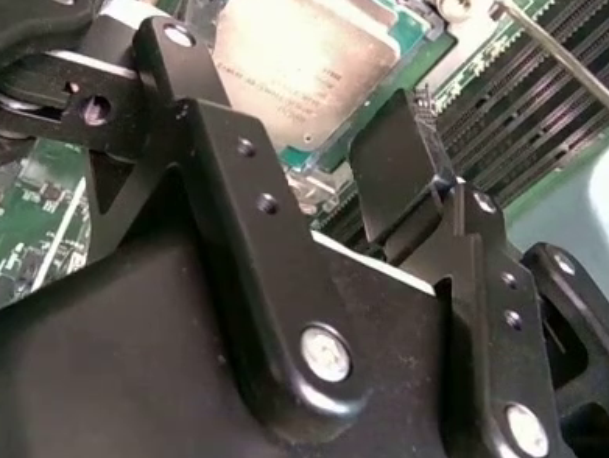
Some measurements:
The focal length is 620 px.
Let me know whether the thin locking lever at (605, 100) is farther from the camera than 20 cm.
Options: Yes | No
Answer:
No
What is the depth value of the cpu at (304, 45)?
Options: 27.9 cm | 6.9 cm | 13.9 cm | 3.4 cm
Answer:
13.9 cm
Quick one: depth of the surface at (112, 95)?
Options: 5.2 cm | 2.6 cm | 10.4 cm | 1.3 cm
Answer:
10.4 cm
